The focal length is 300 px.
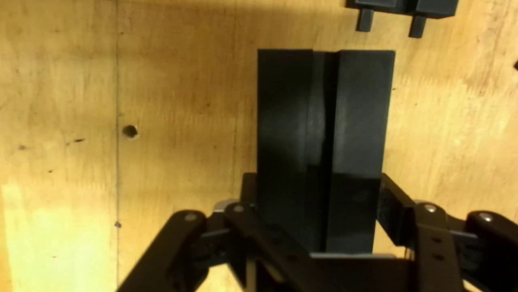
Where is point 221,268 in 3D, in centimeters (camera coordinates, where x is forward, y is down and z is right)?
(23.3, 9.5, -3.0)

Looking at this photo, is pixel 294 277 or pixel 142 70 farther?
pixel 142 70

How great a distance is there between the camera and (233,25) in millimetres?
186

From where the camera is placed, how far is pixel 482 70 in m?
0.20

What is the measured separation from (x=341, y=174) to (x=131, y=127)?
138 millimetres

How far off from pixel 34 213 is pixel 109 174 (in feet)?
0.20

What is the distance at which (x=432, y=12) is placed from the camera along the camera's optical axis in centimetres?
17.7

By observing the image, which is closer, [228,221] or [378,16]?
[228,221]

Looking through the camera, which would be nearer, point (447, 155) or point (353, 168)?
point (353, 168)

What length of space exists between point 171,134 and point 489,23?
0.733 feet

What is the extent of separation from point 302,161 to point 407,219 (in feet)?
0.17

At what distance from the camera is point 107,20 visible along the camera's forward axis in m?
0.18

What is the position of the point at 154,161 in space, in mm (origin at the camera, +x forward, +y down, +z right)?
(205, 10, -73)

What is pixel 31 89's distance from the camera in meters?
0.19

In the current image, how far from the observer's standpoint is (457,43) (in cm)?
19.8

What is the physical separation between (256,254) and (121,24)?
16.3cm

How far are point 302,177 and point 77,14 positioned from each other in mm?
164

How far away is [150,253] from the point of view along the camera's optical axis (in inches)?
3.67

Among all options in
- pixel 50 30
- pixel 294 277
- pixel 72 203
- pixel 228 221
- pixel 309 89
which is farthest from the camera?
pixel 72 203

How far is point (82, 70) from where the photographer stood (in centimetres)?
18.7

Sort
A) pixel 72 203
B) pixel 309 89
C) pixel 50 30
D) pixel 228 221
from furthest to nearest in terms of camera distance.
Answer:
pixel 72 203, pixel 50 30, pixel 309 89, pixel 228 221

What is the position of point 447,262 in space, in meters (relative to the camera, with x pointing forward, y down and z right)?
(0.084, 0.033, 0.053)

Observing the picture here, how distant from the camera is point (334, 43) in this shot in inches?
7.59
